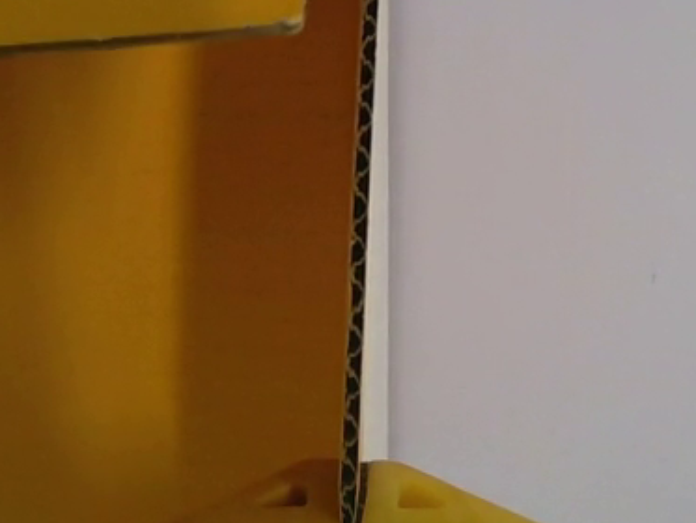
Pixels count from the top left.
> Tell me the distance from the viewpoint to the spot at pixel (x=693, y=344).
Roughly 45.3 centimetres.
> How far does the spot at pixel (x=558, y=508) sit from the spot at pixel (x=693, y=344)?
Roughly 14.9 centimetres.
> What is the direct line distance between the spot at pixel (x=463, y=340) and the spot at pixel (x=654, y=290)?
Roughly 13.0 centimetres.
> distance the spot at pixel (x=540, y=107) and the spot at pixel (x=566, y=460)
Roughly 23.8 centimetres.
> How far away from the viewer does the spot at pixel (x=558, y=508) sit?
Roughly 51.0 centimetres.
> Find the distance between the spot at pixel (x=566, y=460) and the camera.
Roughly 50.0 centimetres.
